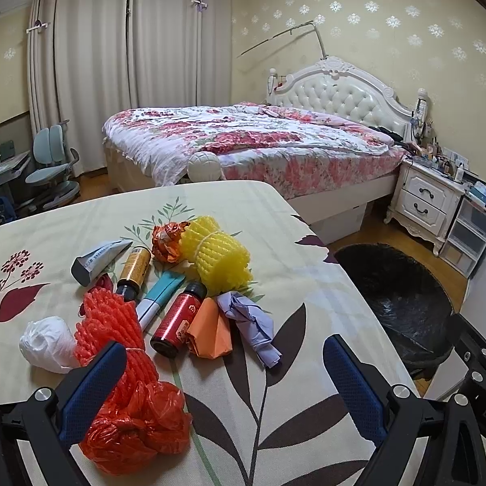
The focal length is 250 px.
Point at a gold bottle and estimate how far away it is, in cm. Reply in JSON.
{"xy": [134, 269], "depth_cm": 23.5}
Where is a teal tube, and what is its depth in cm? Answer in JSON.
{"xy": [159, 297], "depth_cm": 22.5}
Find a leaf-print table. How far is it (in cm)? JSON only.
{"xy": [294, 250], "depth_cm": 30.0}
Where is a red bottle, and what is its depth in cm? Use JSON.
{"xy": [179, 324], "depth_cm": 18.6}
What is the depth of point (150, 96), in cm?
228.2
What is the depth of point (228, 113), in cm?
181.9
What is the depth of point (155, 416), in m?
0.117
